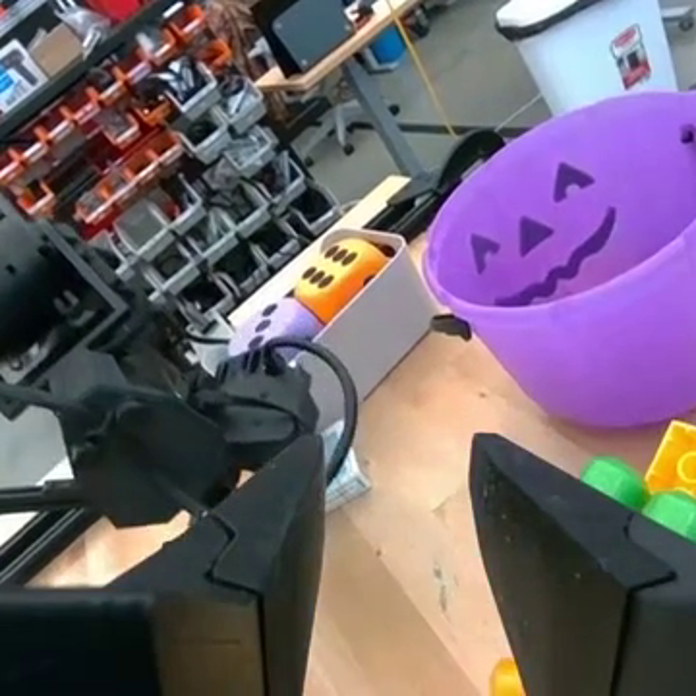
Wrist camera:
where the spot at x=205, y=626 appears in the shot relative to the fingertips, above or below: below
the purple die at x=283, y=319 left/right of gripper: left
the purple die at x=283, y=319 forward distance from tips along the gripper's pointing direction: 43.2 centimeters
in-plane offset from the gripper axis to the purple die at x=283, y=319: left 5.7 centimeters, down 11.1 centimeters
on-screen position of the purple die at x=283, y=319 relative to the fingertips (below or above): above
